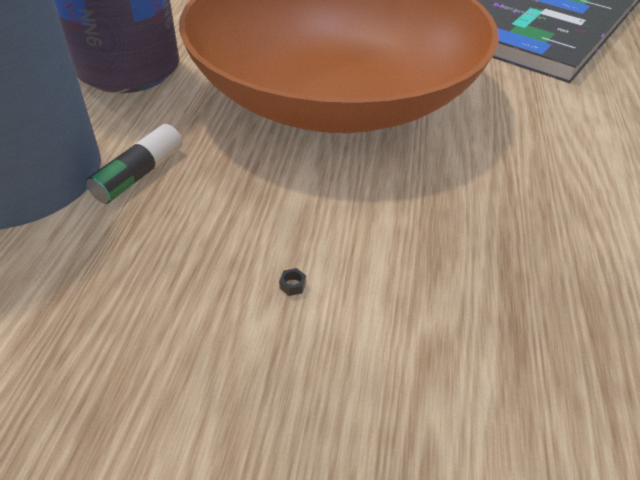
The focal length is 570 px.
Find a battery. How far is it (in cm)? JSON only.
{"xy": [134, 163], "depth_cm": 26.2}
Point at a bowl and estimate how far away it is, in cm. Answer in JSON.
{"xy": [339, 57], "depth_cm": 35.5}
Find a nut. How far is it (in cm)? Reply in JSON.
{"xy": [292, 276], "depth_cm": 23.0}
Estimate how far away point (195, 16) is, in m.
0.31
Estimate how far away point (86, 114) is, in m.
0.26
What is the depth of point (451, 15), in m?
0.34
